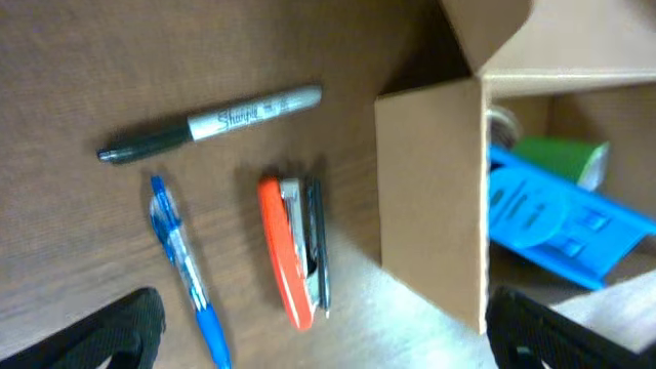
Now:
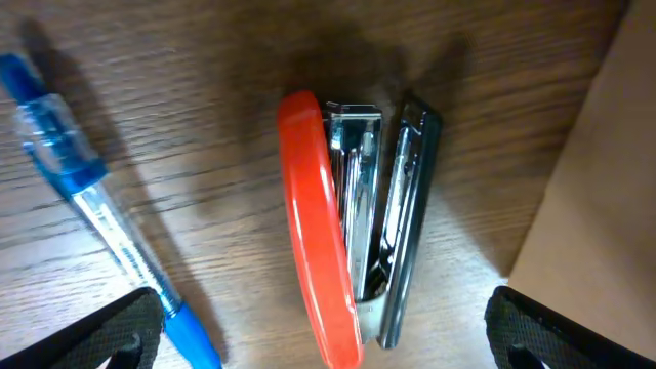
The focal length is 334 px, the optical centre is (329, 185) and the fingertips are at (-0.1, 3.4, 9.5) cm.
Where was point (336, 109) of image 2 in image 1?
[281, 181]
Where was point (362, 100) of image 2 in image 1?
[289, 182]
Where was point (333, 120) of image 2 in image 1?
[281, 185]
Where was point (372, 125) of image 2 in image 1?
[295, 186]
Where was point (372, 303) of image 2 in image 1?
[311, 276]
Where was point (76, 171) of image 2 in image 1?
[172, 223]
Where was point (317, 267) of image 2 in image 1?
[282, 252]
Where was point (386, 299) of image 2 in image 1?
[318, 273]
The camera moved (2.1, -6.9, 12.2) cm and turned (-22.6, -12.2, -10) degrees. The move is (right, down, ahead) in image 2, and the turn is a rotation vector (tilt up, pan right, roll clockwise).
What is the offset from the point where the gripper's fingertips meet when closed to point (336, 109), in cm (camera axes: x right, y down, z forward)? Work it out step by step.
Same point in image 1: (281, 181)
Lens distortion: small
Corrected for the turn = (281, 181) rotated by (22.6, 12.2, 10) degrees = (366, 39)
Shift in y = 39 - 109 = -70 px
Pixels from centre = 39 - 185 = -146 px
Depth = (focal length · move down - pixels from centre · move ahead) / shift = (334 · (-6.9) - (-146) · 12.2) / (-70) = (-2304.6 - (-1781.2)) / (-70) = -523.4 / (-70) = 7.5 cm
Right of the camera = (x - centre x) · depth / focal length = (336 - 329) · 7.5 / 334 = 0.2 cm
Down from the camera = (y - centre y) · depth / focal length = (109 - 185) · 7.5 / 334 = -1.7 cm
Offset = (right, down, depth) - fingertips = (0.2, -1.7, 7.5) - (-0.1, 3.4, 9.5) = (0.3, -5.1, -2.0) cm
Is that point where the fingertips would close? no
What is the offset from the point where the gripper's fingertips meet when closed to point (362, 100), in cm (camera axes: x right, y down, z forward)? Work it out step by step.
Same point in image 1: (289, 182)
Lens distortion: small
Corrected for the turn = (289, 182) rotated by (22.6, 12.2, 10) degrees = (374, 42)
Shift in y = 42 - 100 = -58 px
Pixels from centre = 42 - 185 = -143 px
Depth = (focal length · move down - pixels from centre · move ahead) / shift = (334 · (-6.9) - (-143) · 12.2) / (-58) = (-2304.6 - (-1744.6)) / (-58) = -560 / (-58) = 9.7 cm
Right of the camera = (x - centre x) · depth / focal length = (362 - 329) · 9.7 / 334 = 1.0 cm
Down from the camera = (y - centre y) · depth / focal length = (100 - 185) · 9.7 / 334 = -2.5 cm
Offset = (right, down, depth) - fingertips = (1.0, -2.5, 9.7) - (-0.1, 3.4, 9.5) = (1.1, -5.9, 0.2) cm
Is that point where the fingertips would close? no
